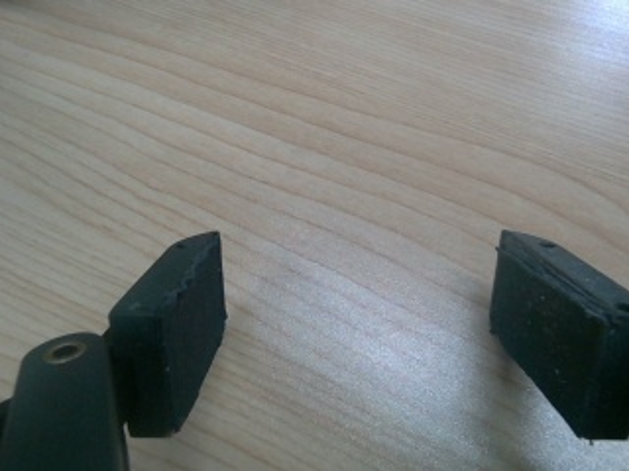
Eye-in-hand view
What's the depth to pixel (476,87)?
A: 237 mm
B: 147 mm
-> B
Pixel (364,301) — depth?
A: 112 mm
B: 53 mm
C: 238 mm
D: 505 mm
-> A
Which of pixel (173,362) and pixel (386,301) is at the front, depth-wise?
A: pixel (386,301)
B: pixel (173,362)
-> B
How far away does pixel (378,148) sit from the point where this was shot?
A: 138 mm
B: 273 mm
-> A
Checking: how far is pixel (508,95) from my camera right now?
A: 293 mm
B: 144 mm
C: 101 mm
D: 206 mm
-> B
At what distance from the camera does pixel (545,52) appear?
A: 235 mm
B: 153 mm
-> B
